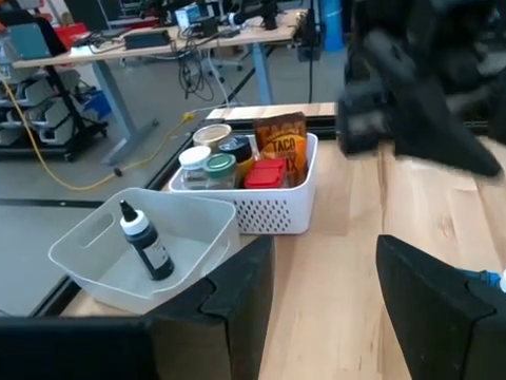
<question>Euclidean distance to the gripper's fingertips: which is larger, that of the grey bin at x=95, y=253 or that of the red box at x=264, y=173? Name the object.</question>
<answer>the grey bin</answer>
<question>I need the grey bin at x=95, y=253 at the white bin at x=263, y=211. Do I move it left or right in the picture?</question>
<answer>right</answer>
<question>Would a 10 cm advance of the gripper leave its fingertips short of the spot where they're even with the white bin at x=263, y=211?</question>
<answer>yes</answer>
